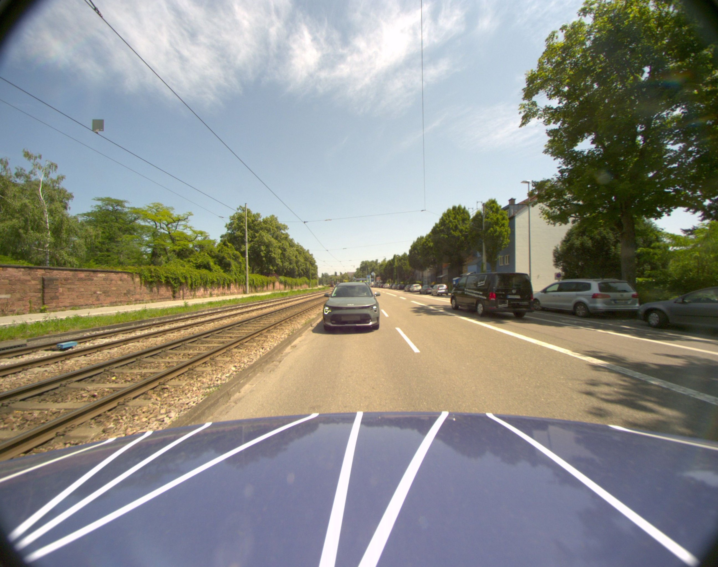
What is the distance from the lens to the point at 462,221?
38156 millimetres

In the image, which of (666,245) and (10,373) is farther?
(666,245)

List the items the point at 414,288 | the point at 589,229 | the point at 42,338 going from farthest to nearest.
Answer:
the point at 414,288, the point at 589,229, the point at 42,338

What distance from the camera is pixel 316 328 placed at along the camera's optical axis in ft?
30.9

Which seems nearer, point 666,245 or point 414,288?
point 666,245

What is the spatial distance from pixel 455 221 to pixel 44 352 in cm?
3995

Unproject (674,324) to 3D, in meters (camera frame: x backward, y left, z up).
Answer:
(-7.90, -9.84, -1.21)

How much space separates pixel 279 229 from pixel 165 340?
185ft

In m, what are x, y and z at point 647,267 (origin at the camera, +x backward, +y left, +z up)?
(-15.69, -17.85, 1.18)

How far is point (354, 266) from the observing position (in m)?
60.6

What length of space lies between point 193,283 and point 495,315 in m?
22.7

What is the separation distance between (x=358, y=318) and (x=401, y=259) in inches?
2902

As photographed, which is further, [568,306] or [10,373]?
[568,306]

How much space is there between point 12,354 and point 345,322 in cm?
810

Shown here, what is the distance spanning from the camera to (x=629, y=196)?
424 inches

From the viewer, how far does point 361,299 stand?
8.81 meters

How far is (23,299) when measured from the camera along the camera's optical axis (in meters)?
10.8

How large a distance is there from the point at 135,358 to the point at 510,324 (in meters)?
11.5

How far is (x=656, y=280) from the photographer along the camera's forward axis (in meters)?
14.0

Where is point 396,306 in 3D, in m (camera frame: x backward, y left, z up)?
(-16.35, -2.37, -1.33)

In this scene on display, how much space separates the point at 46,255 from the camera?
27101 mm

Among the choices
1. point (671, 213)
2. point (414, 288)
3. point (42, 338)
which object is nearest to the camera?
point (42, 338)

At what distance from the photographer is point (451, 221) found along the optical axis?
37.9 meters
